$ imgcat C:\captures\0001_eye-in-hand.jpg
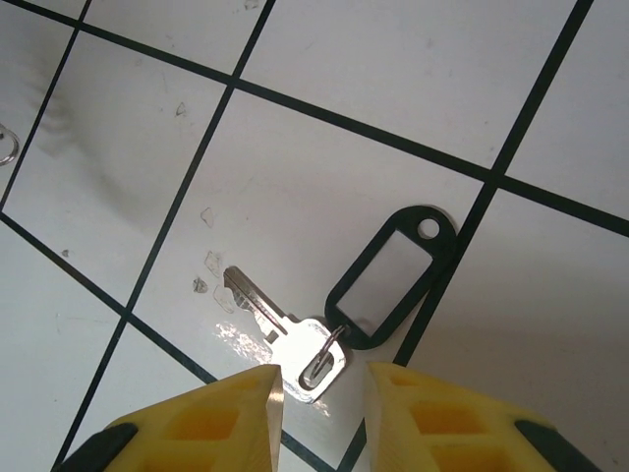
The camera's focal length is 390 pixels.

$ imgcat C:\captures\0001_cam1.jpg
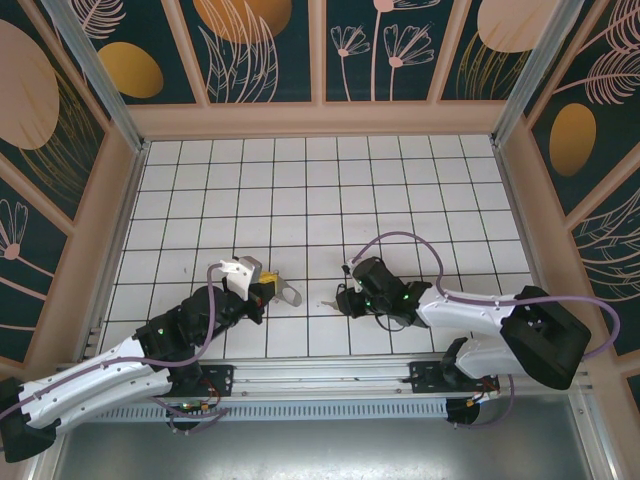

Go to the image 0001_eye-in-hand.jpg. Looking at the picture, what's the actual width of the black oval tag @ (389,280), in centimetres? 2.2 cm
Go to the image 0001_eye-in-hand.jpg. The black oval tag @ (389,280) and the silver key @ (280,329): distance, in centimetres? 4.0 cm
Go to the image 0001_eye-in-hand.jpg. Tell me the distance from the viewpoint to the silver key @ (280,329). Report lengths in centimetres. 12.8 cm
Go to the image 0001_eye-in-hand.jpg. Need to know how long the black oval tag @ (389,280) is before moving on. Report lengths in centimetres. 4.9 cm
